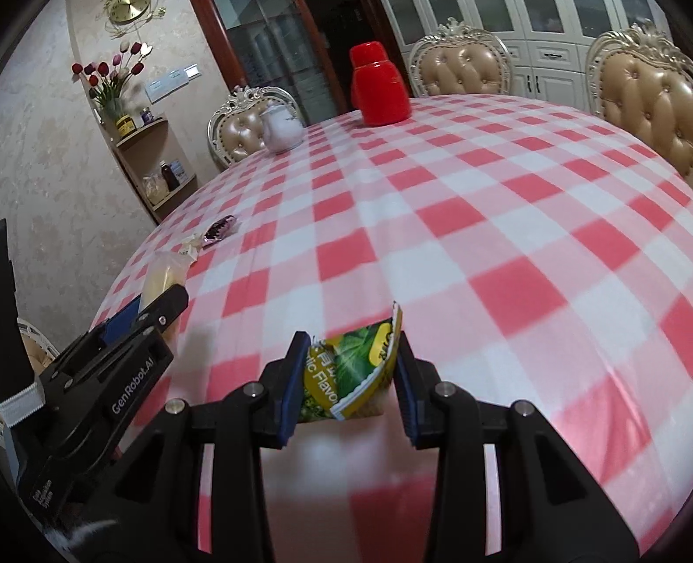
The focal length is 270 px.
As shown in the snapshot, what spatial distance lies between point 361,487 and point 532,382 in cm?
10.4

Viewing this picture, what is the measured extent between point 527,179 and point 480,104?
0.488m

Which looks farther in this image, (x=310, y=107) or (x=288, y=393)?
(x=310, y=107)

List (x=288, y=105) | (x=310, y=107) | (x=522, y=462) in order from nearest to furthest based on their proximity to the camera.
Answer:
1. (x=522, y=462)
2. (x=288, y=105)
3. (x=310, y=107)

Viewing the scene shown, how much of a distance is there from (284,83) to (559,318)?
197.7 cm

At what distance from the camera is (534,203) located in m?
0.207

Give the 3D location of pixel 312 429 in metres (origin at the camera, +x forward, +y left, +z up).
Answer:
(0.139, 0.020, -0.086)

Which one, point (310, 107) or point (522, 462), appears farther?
point (310, 107)

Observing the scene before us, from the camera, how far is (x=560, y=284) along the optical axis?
5.58 inches

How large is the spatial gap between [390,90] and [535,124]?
1.148 ft

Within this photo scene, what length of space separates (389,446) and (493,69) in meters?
1.317

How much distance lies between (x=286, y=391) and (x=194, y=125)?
5.174ft

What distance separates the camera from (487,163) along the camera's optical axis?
0.291 meters

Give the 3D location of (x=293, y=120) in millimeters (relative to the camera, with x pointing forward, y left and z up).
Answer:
(660, 154, 456)

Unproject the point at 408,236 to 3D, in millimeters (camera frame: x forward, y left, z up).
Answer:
(236, -55, 40)

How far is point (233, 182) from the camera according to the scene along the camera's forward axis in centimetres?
67.5

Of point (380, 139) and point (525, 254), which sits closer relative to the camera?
point (525, 254)

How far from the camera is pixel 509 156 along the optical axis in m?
0.289

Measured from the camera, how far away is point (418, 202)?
0.272 meters

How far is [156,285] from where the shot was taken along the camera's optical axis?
16.0cm

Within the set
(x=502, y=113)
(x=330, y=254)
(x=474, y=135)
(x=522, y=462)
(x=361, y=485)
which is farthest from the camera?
(x=502, y=113)

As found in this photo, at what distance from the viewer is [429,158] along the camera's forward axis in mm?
350

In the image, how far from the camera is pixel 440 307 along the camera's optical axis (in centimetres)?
17.0
